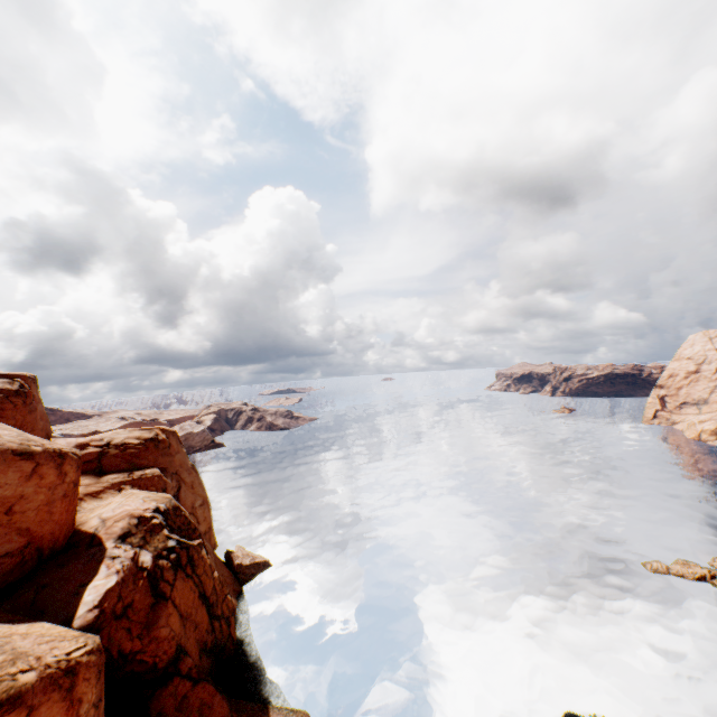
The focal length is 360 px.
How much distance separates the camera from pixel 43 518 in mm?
25844

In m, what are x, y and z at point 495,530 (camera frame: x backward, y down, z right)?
(-53.53, 25.68, 20.49)

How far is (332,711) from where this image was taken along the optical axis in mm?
27859

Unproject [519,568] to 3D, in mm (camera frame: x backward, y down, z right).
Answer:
(-44000, 25781, 19731)

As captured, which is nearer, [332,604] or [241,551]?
[332,604]

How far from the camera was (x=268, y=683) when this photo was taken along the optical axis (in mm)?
30594

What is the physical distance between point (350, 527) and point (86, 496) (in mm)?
36360

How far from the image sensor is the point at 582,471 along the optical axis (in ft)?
247

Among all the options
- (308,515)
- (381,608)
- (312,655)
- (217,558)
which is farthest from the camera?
(308,515)

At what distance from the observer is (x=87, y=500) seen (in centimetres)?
3756

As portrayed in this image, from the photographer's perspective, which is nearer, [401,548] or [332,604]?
[332,604]

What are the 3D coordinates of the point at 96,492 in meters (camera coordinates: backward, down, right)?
(-38.75, 14.47, -28.28)

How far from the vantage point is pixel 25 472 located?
25.5 metres

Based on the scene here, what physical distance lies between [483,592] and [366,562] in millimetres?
14936

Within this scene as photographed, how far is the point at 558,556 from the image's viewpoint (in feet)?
151

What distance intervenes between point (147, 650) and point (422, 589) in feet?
95.1

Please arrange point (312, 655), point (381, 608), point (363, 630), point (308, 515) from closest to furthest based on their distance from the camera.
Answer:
point (312, 655)
point (363, 630)
point (381, 608)
point (308, 515)

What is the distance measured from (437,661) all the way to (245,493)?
181ft

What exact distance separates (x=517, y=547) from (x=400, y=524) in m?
17.3

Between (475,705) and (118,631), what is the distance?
26384mm

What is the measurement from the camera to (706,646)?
102 feet

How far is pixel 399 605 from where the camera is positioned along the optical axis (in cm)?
3909

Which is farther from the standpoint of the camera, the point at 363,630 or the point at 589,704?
the point at 363,630
